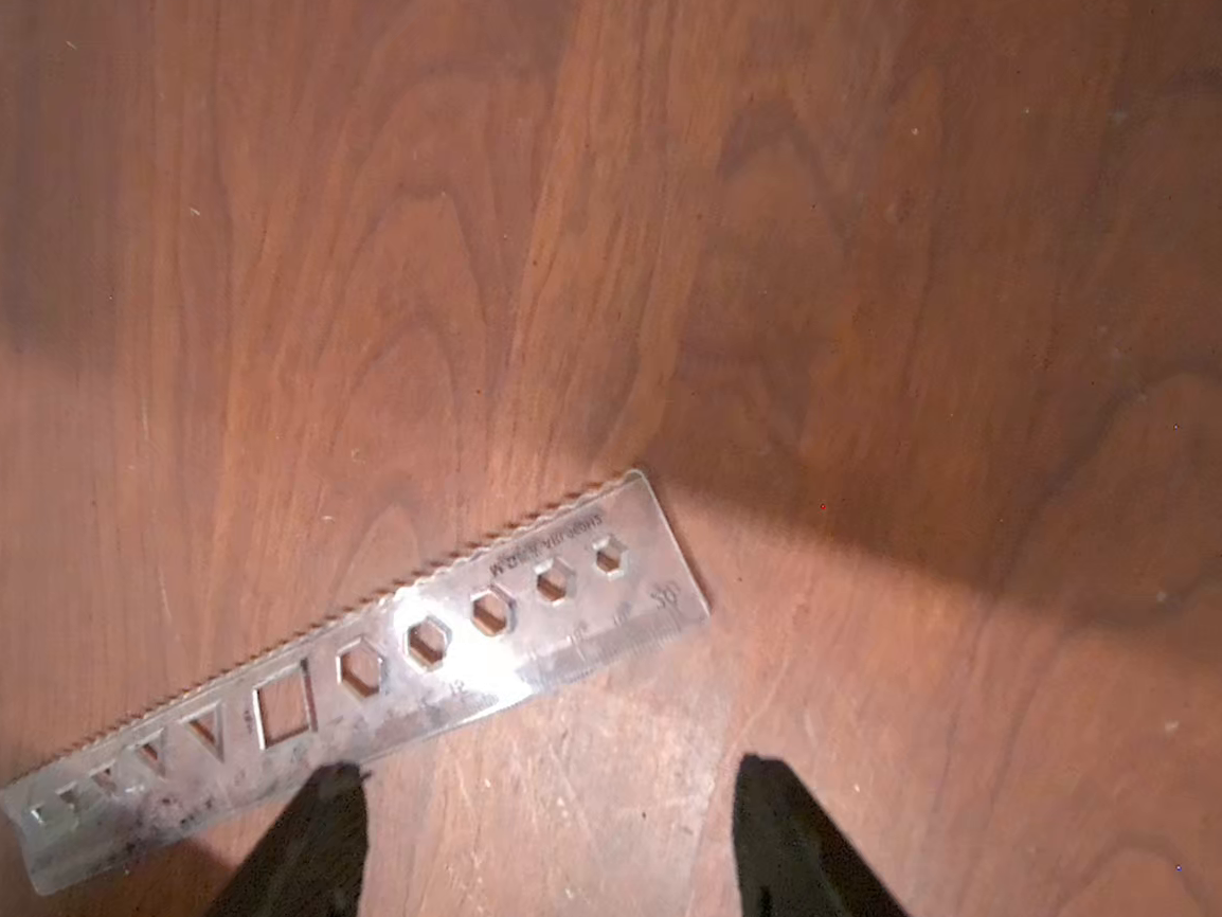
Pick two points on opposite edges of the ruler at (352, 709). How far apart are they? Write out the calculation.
Real span ≈ 3.1 cm
Edges: (314, 629), (376, 758)
Span in pixels = √((376 − 314)² + (758 − 629)²) = 143 px
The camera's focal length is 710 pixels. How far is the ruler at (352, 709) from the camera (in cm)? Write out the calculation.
Depth = focal length × real span / span in pixels = 710 × 3.1 / 143 = 15.4 cm
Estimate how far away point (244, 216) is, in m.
0.16
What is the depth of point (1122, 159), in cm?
11.0
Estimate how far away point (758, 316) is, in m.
0.13
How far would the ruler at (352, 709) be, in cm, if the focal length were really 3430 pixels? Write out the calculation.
Depth = focal length × real span / span in pixels = 3430 × 3.1 / 143 = 74.4 cm
